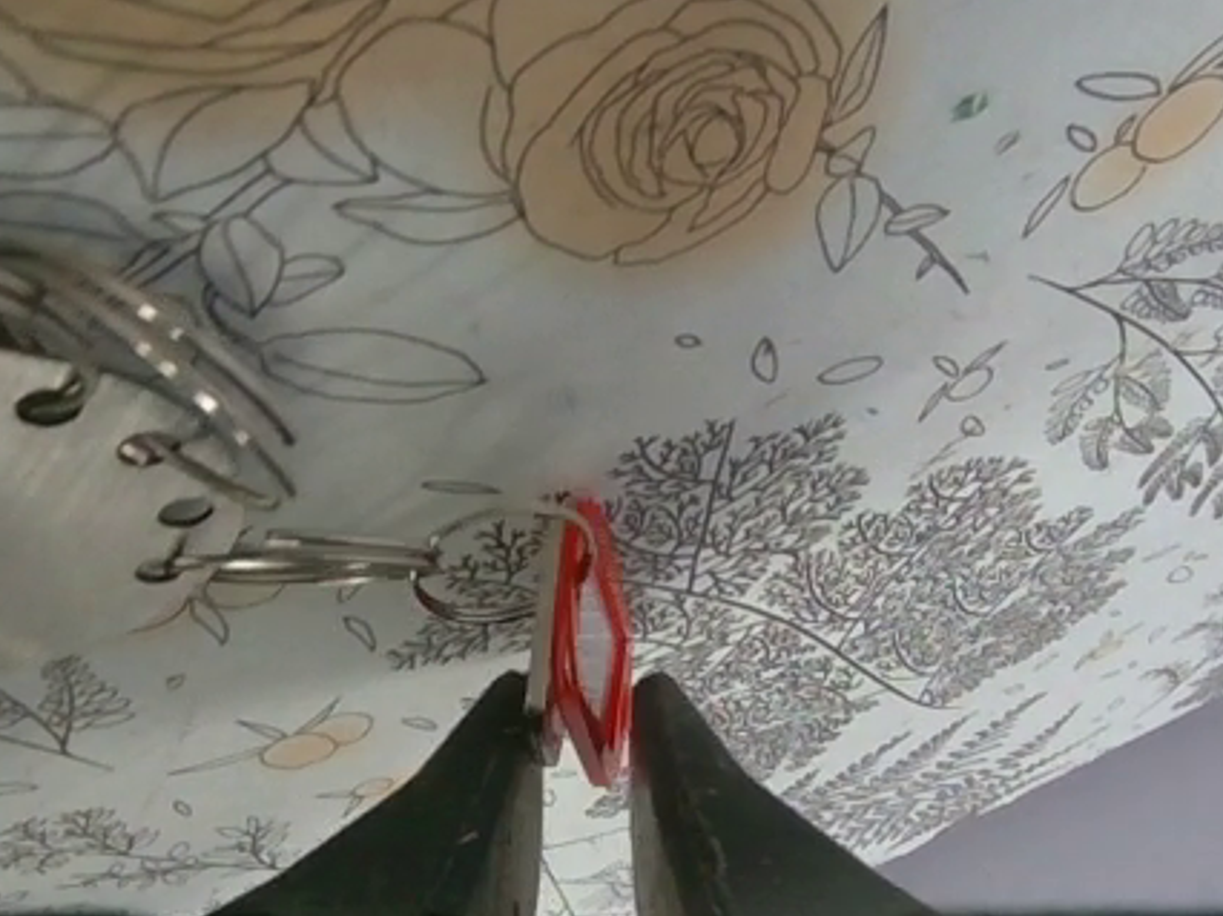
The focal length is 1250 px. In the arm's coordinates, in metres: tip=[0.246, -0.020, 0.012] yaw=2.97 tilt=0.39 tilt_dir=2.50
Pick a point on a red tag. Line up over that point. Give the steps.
Red tag: at (589, 604)
Going straight down, the gripper lands at: (582, 686)
Offset right in the picture ~ 0.003 m
Offset up in the picture ~ 0.009 m
Picture right, in the arm's axes = (cos(yaw), sin(yaw)) = (cos(2.97), sin(2.97)) = (-0.985, 0.171)
Picture up, in the arm's axes = (-sin(yaw), cos(yaw)) = (-0.171, -0.985)
Move = offset right * picture right + offset up * picture up = 0.003 * (-0.985, 0.171) + 0.009 * (-0.171, -0.985) = (-0.004, -0.008) m
Goal = tip + move = (0.246, -0.020) + (-0.004, -0.008) = (0.242, -0.028) m
Distance to move = sqrt((-0.004)**2 + (-0.008)**2) = 0.009 m
Lined up before the move (within 0.02 m)? 0.009 < 0.02, so yes
